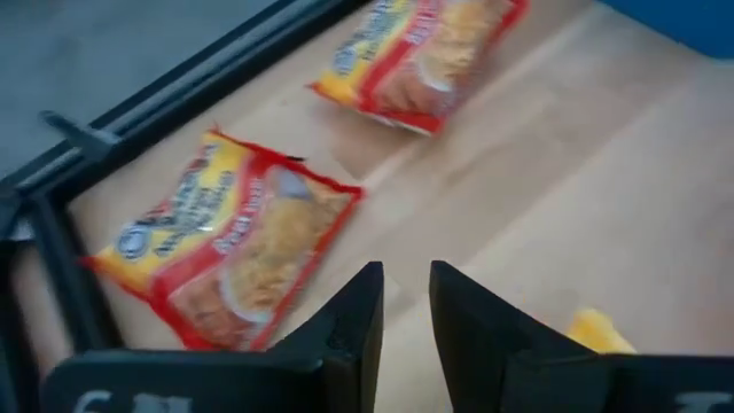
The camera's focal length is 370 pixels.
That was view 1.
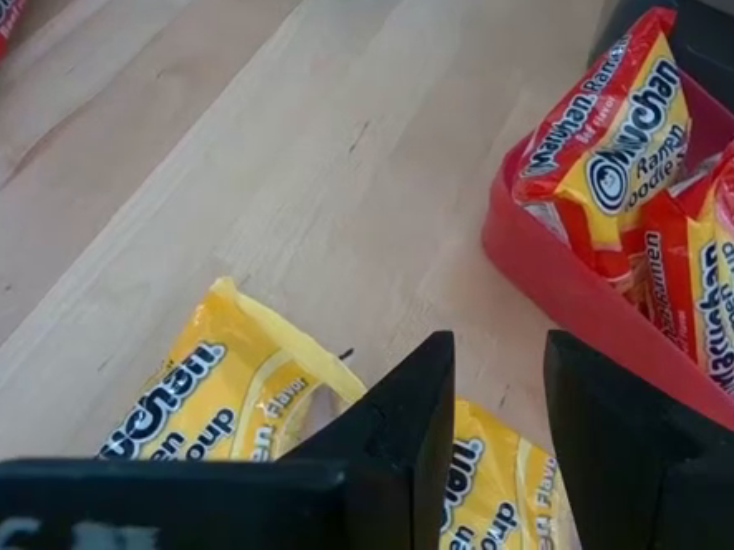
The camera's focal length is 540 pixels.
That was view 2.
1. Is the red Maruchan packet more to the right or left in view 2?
right
